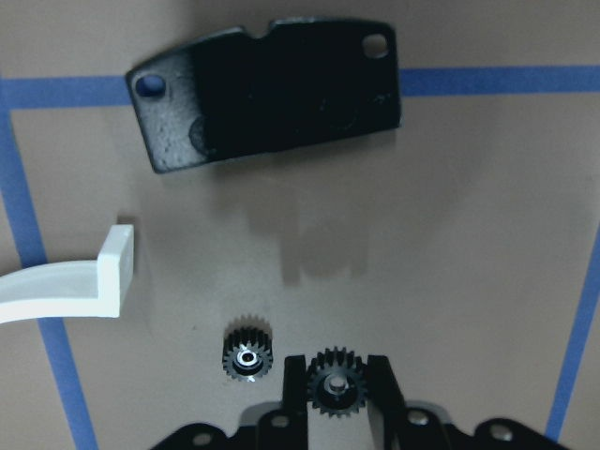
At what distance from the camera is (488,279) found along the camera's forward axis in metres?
0.197

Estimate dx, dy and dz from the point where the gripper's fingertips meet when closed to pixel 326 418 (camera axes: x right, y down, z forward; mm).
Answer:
(0, 38, 56)

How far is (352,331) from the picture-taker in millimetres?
198

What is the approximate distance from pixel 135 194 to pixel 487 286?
156 mm

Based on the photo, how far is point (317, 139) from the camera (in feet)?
0.500

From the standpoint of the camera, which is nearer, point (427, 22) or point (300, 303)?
point (427, 22)

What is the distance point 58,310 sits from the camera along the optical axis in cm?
14.8

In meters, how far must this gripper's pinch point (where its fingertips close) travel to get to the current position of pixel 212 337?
0.060

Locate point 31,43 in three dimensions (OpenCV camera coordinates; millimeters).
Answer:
(-87, -59, 139)

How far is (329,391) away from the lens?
0.513ft

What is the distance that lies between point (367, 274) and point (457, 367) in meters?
0.074

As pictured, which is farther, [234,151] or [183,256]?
[183,256]

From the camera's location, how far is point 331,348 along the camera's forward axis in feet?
0.656

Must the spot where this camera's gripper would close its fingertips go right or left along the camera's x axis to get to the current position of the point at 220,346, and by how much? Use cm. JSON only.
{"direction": "left", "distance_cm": 4.9}

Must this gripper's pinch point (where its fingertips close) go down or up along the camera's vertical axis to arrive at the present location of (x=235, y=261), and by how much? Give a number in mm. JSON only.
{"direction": "up", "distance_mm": 43}

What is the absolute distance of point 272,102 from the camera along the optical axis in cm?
14.6

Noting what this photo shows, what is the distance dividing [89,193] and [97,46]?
5.1 cm

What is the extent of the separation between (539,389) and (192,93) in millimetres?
223

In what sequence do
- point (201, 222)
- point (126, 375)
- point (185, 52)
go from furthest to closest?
1. point (126, 375)
2. point (201, 222)
3. point (185, 52)

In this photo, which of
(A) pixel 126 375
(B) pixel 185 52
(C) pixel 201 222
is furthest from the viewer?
(A) pixel 126 375

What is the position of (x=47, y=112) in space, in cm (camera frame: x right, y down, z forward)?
(-8.7, -3.9, 14.7)

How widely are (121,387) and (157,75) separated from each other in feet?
0.448

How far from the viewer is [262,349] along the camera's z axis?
7.23 inches

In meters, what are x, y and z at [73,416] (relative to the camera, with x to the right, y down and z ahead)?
(-0.104, 0.086, 0.197)

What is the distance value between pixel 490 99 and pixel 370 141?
4.8cm

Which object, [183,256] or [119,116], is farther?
[183,256]

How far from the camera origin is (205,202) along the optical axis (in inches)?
6.55
